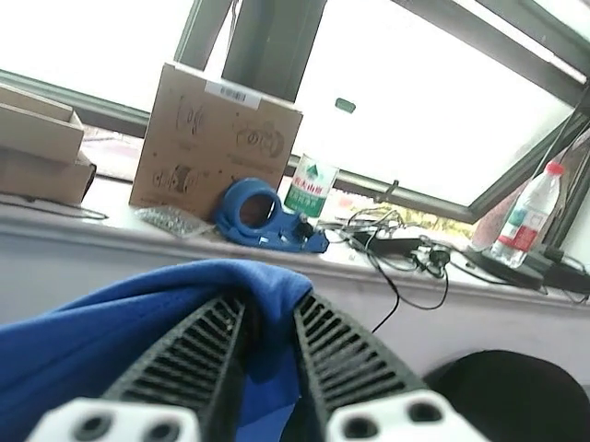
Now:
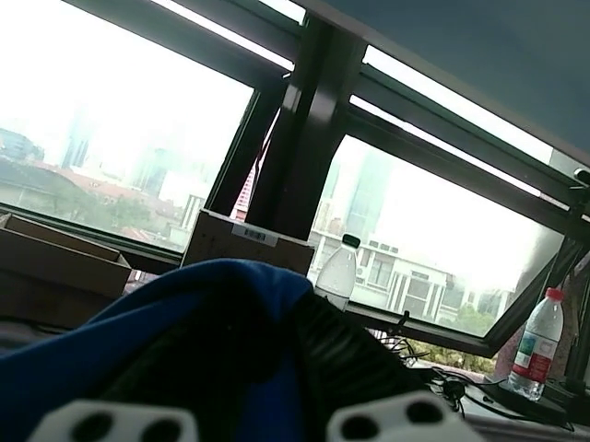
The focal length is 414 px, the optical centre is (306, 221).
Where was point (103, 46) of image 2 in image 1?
out of view
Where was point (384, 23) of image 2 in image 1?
out of view
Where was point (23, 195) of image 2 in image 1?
out of view
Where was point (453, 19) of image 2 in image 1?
out of view
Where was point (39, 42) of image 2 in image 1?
out of view
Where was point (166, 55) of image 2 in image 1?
out of view
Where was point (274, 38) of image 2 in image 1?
out of view
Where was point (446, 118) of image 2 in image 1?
out of view
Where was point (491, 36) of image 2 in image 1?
out of view
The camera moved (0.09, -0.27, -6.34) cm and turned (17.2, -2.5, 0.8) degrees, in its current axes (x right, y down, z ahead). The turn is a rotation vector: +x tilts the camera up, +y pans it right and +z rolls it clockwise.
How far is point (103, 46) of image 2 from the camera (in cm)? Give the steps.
Same point in image 1: out of view, so can't triangulate
Depth by eye ≈ 75.8 cm
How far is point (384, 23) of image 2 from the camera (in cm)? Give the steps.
Same point in image 1: out of view, so can't triangulate
Depth by eye ≈ 55.9 cm
